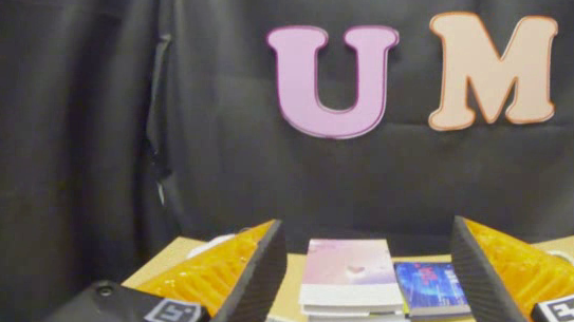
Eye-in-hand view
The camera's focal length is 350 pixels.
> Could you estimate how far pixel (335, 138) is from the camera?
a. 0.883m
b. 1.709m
a.
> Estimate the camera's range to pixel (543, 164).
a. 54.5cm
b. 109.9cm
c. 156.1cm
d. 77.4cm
d.
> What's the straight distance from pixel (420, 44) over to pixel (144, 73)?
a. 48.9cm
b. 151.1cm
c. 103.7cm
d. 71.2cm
d.
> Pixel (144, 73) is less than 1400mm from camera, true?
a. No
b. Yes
b.
